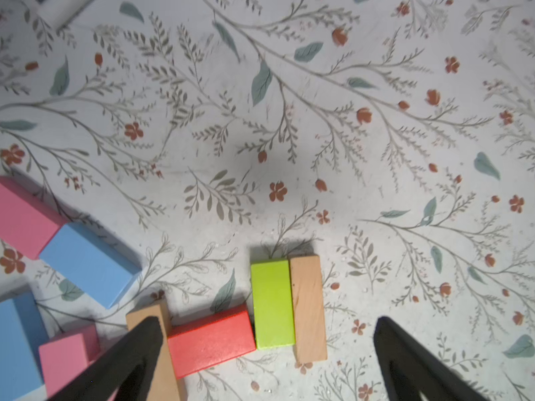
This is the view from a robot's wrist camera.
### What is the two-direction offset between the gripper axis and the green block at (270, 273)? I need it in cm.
0.3 cm right; 3.9 cm down

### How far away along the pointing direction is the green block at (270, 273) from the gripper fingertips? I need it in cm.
7.0 cm

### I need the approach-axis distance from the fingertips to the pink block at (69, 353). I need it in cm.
3.2 cm

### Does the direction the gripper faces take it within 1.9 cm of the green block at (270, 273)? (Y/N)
N

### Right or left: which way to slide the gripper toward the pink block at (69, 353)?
left

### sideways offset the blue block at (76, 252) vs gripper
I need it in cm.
13.6 cm left

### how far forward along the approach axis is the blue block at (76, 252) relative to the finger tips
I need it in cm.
6.5 cm

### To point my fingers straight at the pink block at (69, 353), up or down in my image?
down

